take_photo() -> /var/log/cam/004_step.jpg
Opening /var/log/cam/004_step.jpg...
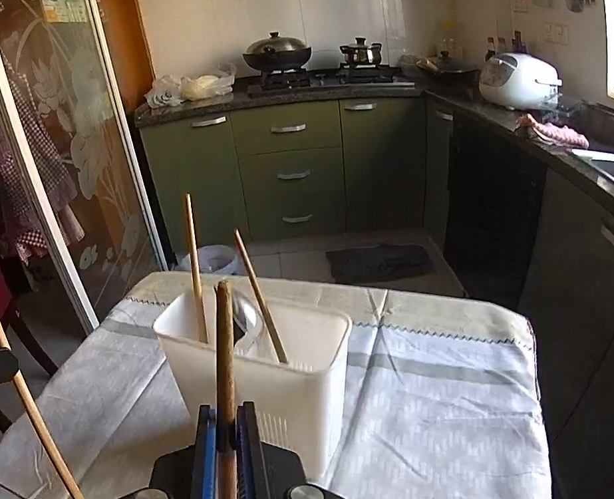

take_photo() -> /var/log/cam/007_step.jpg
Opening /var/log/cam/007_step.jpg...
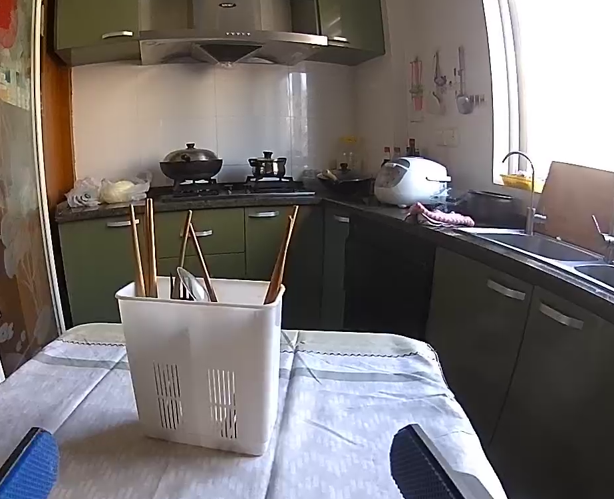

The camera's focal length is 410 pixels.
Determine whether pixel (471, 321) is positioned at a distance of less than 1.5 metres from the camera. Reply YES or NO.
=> YES
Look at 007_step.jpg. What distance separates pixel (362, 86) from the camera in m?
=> About 2.468 metres
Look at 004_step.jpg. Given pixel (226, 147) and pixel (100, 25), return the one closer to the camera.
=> Pixel (100, 25)
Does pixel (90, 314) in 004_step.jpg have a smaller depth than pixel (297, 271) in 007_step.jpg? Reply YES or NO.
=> YES
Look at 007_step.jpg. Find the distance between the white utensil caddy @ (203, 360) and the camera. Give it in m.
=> About 0.328 metres
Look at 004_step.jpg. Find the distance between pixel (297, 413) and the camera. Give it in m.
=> About 0.274 metres
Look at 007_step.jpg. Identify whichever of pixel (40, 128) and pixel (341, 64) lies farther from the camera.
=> Pixel (341, 64)
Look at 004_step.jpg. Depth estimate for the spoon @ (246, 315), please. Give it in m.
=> About 0.303 metres
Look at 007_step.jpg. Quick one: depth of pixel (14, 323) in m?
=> About 1.038 metres
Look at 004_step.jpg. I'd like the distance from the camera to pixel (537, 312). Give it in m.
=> About 1.057 metres
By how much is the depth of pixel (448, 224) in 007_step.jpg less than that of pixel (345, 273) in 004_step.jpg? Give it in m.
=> 0.595 metres
